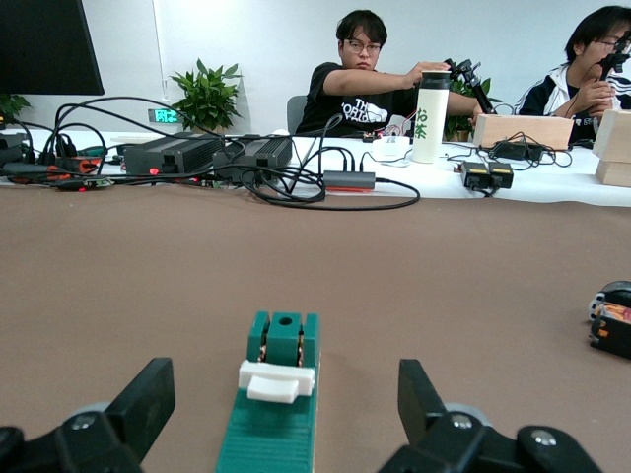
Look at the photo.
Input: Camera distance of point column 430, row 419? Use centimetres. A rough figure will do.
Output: ~11 centimetres.
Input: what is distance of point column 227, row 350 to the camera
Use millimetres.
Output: ~286 millimetres.
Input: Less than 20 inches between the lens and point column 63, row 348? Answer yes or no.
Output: Yes.
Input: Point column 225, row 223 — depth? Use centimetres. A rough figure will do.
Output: ~52 centimetres.
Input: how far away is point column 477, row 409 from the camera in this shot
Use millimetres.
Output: ~237 millimetres.
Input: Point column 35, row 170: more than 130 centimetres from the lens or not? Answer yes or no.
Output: No.
